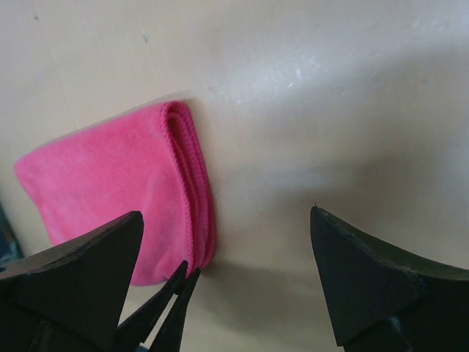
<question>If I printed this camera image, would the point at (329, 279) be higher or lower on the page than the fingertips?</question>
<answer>lower</answer>
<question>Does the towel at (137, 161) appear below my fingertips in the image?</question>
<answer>no</answer>
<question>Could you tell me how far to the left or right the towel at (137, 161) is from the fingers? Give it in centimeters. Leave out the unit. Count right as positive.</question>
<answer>-7.5</answer>
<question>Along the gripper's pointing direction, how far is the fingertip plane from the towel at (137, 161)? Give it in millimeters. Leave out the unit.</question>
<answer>81</answer>
